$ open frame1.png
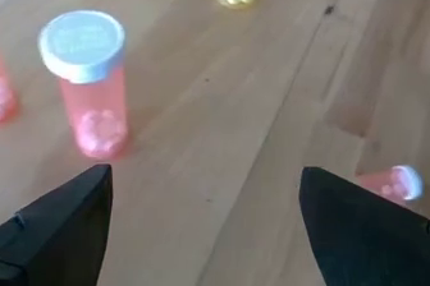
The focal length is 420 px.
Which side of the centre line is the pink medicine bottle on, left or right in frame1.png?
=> left
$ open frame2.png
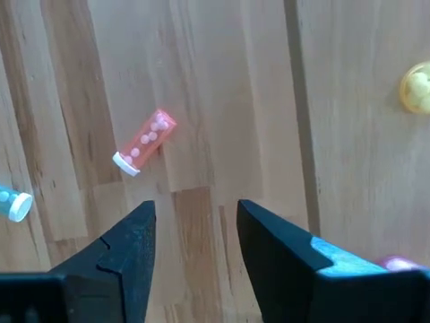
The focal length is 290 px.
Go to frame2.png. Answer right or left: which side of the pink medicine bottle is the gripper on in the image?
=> right
